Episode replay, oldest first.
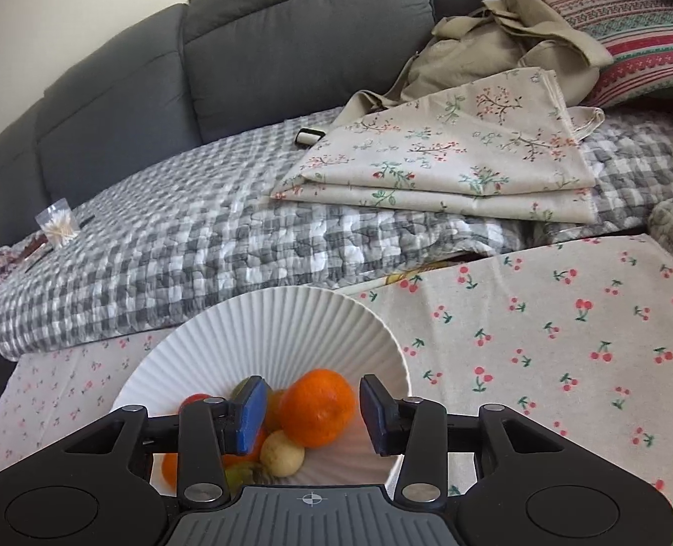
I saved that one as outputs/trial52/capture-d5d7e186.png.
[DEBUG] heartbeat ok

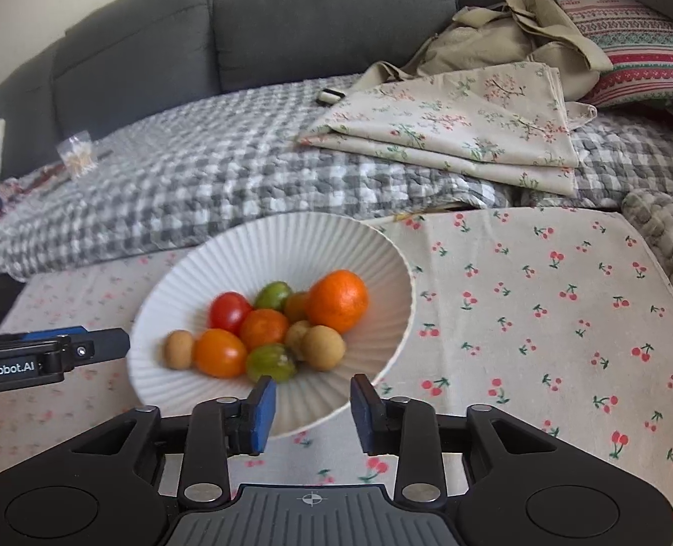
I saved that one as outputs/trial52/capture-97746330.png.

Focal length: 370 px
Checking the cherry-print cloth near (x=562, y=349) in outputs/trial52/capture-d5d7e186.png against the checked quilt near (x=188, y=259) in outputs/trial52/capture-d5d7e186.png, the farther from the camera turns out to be the checked quilt.
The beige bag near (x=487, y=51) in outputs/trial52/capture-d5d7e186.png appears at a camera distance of 0.42 metres.
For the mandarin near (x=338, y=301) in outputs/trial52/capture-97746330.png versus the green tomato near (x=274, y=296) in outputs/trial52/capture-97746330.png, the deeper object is the green tomato.
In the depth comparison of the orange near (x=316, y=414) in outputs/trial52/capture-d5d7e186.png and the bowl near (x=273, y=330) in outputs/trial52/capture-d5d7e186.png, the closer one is the orange.
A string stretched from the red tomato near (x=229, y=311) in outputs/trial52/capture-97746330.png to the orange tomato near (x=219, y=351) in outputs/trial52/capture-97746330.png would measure 0.04 metres.
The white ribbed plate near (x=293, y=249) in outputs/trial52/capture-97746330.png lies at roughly 0.32 metres from the camera.
